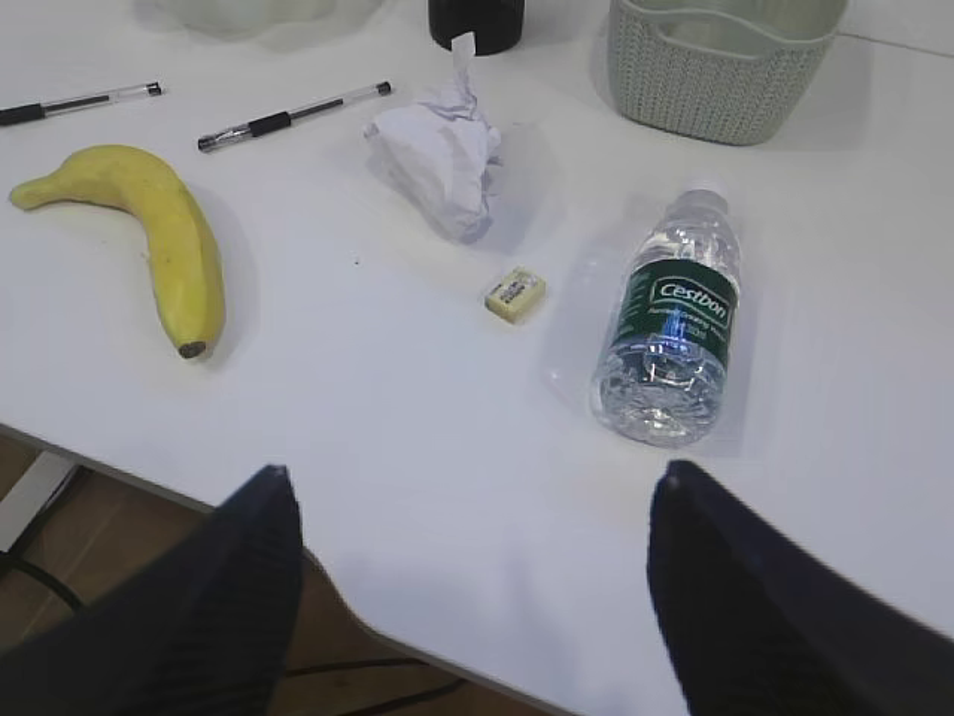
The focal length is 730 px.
* **the small eraser @ (x=522, y=290) offset left or right of the gripper (centimeters; count left as positive):** -3.5
* **the banana @ (x=111, y=175) offset left or right of the gripper (centimeters; use signs: + is left):** +21.6
* **the pale green plastic basket @ (x=717, y=70) offset left or right of the gripper (centimeters; positive means left):** -16.9
* **Up or down in image to aim the fingers at the pale green plastic basket @ (x=717, y=70):** up
* **jaw tips to the pale green plastic basket @ (x=717, y=70) forward along the tool axis (centimeters):** 40.7
